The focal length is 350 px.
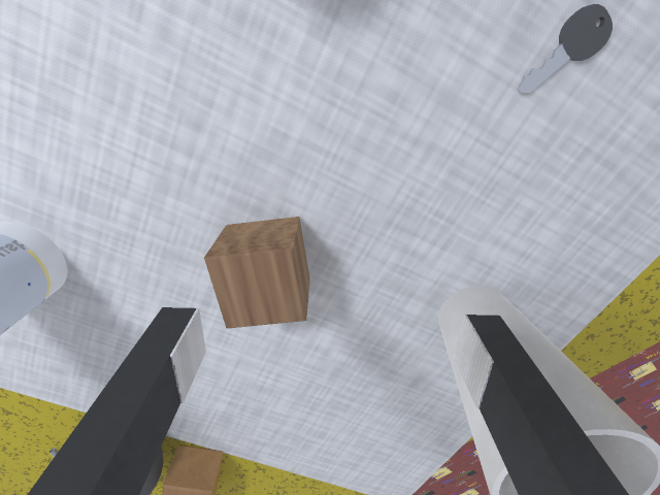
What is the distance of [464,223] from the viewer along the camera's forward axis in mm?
205

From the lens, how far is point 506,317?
0.19m

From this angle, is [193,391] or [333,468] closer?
[193,391]

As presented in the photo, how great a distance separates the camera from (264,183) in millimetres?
193

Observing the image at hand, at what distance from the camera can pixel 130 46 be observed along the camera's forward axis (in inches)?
6.44

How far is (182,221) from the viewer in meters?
0.20

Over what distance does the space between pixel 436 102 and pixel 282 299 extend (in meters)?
0.13

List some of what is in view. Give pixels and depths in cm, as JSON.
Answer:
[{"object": "cube", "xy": [260, 272], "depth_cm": 16.9}, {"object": "key", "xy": [573, 43], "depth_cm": 16.2}, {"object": "cup", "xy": [569, 387], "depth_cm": 14.1}, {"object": "block", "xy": [193, 471], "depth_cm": 27.5}]

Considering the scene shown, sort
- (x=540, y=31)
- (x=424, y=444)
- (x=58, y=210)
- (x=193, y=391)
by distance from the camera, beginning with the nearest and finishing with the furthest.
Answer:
(x=540, y=31) < (x=58, y=210) < (x=193, y=391) < (x=424, y=444)

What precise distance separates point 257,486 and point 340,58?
35.4 cm

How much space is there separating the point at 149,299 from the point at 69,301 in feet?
0.17

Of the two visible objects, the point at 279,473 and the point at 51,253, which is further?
the point at 279,473

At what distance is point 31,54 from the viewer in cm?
16.5

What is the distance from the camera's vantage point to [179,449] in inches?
11.32

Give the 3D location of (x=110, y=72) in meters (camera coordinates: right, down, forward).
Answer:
(-0.106, -0.085, 0.168)

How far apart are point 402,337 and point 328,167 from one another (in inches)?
5.12

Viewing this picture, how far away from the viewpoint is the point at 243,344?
0.802 feet

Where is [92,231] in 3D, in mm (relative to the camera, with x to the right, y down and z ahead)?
(-141, -9, 205)
